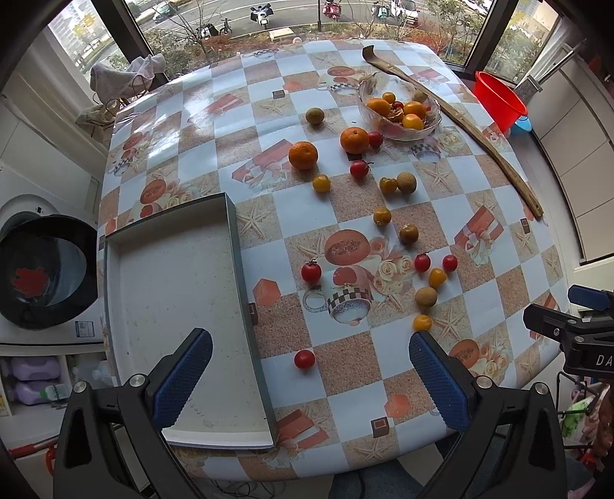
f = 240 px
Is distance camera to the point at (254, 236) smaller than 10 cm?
No
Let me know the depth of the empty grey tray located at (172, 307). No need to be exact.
25 cm
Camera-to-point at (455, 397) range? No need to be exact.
6 cm
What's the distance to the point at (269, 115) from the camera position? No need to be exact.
31 cm
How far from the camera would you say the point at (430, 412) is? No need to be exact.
21 cm
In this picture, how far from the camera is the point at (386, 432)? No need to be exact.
21 cm
